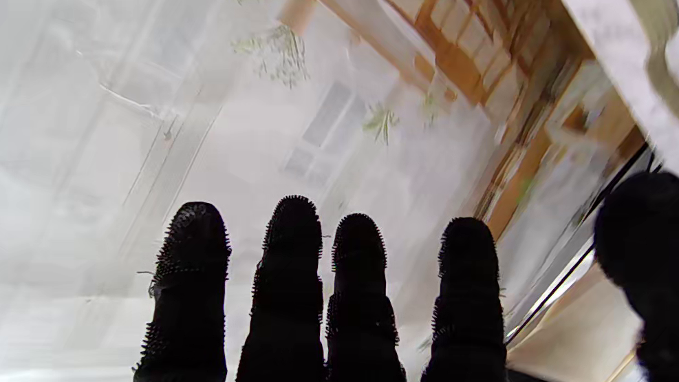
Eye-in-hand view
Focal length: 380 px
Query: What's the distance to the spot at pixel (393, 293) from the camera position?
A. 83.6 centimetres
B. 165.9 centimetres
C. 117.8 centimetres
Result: A
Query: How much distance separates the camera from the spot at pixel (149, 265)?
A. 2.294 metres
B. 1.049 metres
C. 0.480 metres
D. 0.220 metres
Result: C
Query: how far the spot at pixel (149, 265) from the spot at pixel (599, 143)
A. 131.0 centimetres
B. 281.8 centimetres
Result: A
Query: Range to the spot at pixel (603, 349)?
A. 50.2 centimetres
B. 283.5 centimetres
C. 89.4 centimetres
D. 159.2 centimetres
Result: B
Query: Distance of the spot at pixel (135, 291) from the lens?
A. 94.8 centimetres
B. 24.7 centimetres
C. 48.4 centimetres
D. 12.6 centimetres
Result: C
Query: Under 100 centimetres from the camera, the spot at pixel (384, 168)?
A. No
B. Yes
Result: B
